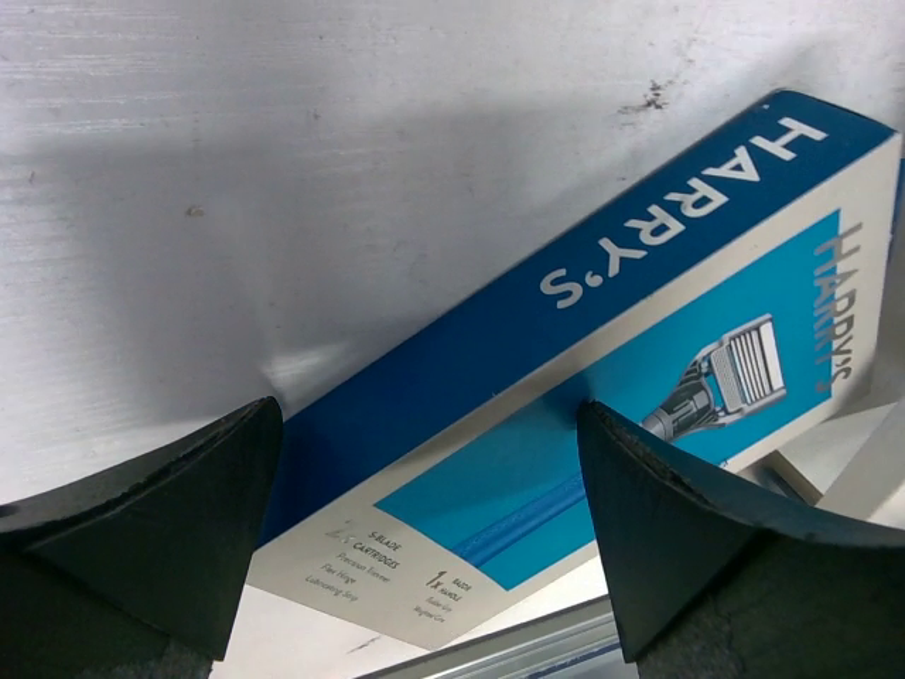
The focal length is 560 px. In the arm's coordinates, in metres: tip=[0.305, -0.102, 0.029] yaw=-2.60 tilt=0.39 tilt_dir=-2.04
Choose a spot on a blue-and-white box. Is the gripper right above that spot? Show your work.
Blue-and-white box: pixel (709, 307)
Spot straight below the gripper: (430, 409)
Offset right in the image ≈ 0.066 m
Offset up in the image ≈ 0.029 m
Image right, in the arm's axes = (cos(yaw), sin(yaw)) = (cos(-2.60), sin(-2.60)) = (-0.857, -0.516)
Image up, in the arm's axes = (-sin(yaw), cos(yaw)) = (0.516, -0.857)
Move = offset right × image right + offset up × image up = 0.066 × (-0.857, -0.516) + 0.029 × (0.516, -0.857) = (-0.042, -0.059) m
Goal = tip + move = (0.305, -0.102) + (-0.042, -0.059) = (0.263, -0.161) m
Distance to move = √((-0.042)² + (-0.059)²) = 0.072 m
Lined up (within 0.02 m)? 0.072 ≥ 0.02, so no
